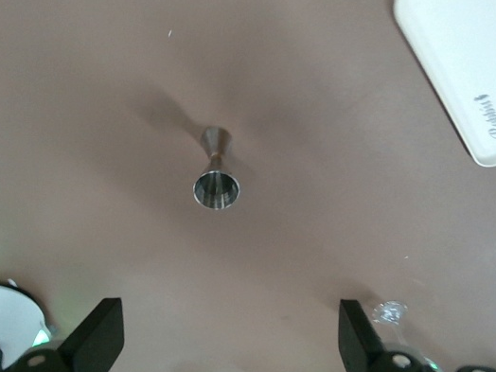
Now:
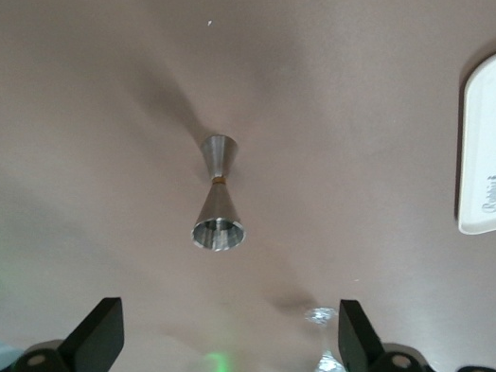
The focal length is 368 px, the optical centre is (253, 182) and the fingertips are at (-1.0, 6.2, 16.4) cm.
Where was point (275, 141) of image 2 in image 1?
[259, 119]
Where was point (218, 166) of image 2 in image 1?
[214, 149]
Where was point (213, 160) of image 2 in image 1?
[210, 147]
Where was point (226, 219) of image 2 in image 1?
[219, 172]
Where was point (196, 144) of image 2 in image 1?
[196, 142]
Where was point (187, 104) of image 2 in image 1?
[178, 107]
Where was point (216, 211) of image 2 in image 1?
[210, 169]
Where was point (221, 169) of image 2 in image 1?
[217, 150]
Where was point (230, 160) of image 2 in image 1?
[225, 144]
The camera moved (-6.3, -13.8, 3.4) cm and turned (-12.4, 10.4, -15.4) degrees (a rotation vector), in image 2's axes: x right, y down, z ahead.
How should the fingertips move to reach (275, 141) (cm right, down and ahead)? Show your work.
Match in image 1: (259, 119)
Lens distortion: small
Without the rotation = (259, 119) rotated by (12.4, -10.4, 15.4) degrees = (220, 27)
Parallax in y = 27 - 141 = -114 px
Pixels from centre = 27 - 182 = -155 px
Depth = (focal length * move down - pixels from centre * move ahead) / parallax = (368 * (-13.8) - (-155) * 3.4) / (-114) = (-5078.4 - (-527)) / (-114) = -4551.4 / (-114) = 39.9 cm
Right of the camera = (x - centre x) * depth / focal length = (275 - 253) * 39.9 / 368 = 2.4 cm
Down from the camera = (y - centre y) * depth / focal length = (141 - 182) * 39.9 / 368 = -4.4 cm
From the fingertips = (right, down, depth) - fingertips = (2.4, -4.4, 39.9) - (-1.0, 6.2, 16.4) = (3.4, -10.6, 23.5) cm
Between the fingers? no
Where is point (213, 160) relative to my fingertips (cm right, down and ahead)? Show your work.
Match in image 1: (210, 147)
Lens distortion: small
Without the rotation = (210, 147) rotated by (12.4, -10.4, 15.4) degrees = (160, 41)
Parallax in y = 41 - 160 = -119 px
Pixels from centre = 41 - 182 = -141 px
Depth = (focal length * move down - pixels from centre * move ahead) / parallax = (368 * (-13.8) - (-141) * 3.4) / (-119) = (-5078.4 - (-479.4)) / (-119) = -4599 / (-119) = 38.6 cm
Right of the camera = (x - centre x) * depth / focal length = (213 - 253) * 38.6 / 368 = -4.2 cm
Down from the camera = (y - centre y) * depth / focal length = (160 - 182) * 38.6 / 368 = -2.3 cm
From the fingertips = (right, down, depth) - fingertips = (-4.2, -2.3, 38.6) - (-1.0, 6.2, 16.4) = (-3.2, -8.5, 22.2) cm
Between the fingers? no
